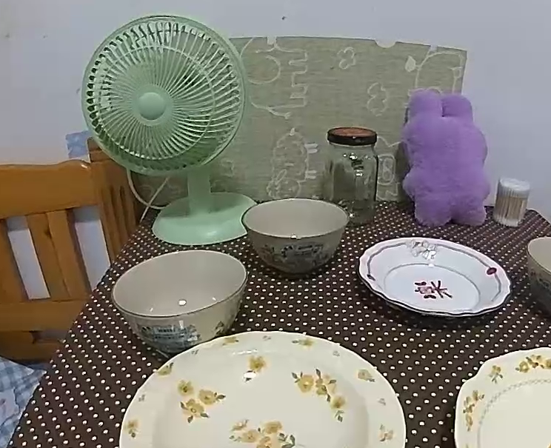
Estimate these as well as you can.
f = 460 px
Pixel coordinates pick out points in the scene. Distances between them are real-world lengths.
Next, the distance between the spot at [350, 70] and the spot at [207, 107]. 290 millimeters
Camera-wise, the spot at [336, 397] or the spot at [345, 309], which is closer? The spot at [336, 397]
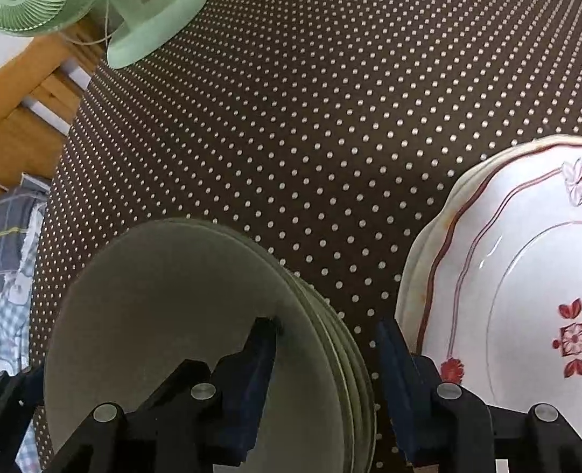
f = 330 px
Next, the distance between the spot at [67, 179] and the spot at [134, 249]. 299 millimeters
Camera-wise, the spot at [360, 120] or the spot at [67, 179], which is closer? The spot at [360, 120]
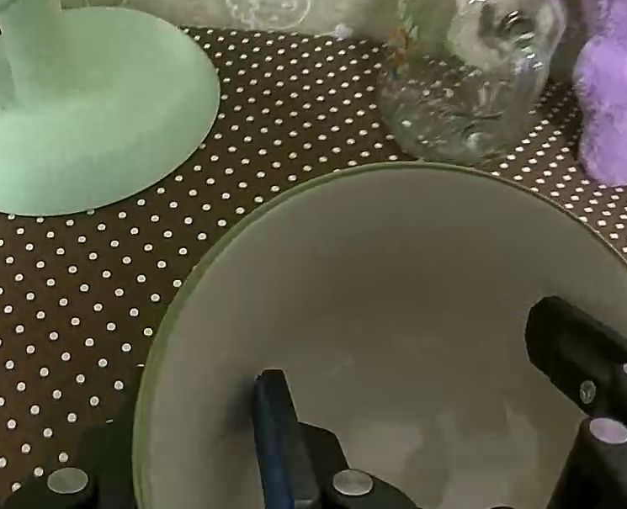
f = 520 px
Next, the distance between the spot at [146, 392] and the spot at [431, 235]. 79 millimeters
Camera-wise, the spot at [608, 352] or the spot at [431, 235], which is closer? The spot at [608, 352]
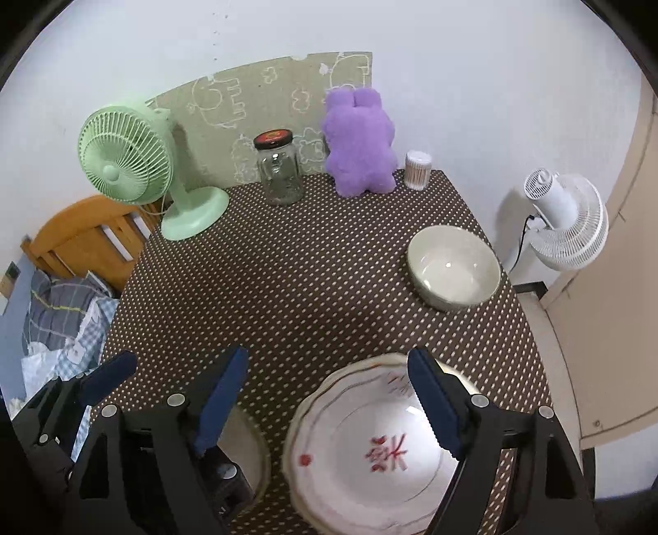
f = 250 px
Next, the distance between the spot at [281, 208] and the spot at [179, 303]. 260 millimeters
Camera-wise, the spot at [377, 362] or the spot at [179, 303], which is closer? The spot at [377, 362]
